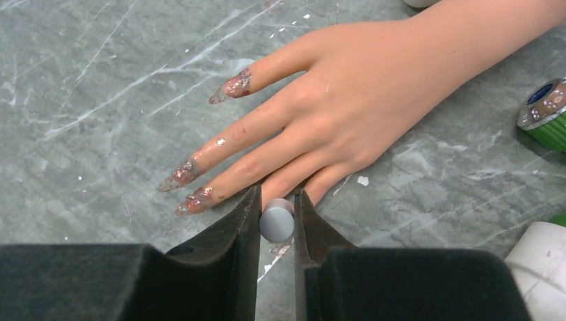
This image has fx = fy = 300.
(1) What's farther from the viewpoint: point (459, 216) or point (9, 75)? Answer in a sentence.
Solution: Of point (459, 216) and point (9, 75), the one sitting further away is point (9, 75).
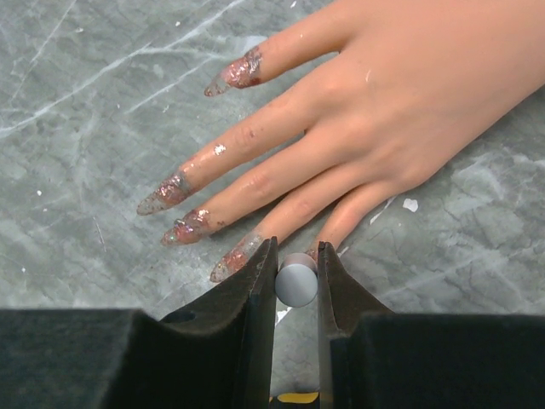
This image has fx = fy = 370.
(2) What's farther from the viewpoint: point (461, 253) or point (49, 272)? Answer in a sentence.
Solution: Of point (461, 253) and point (49, 272), the one sitting further away is point (49, 272).
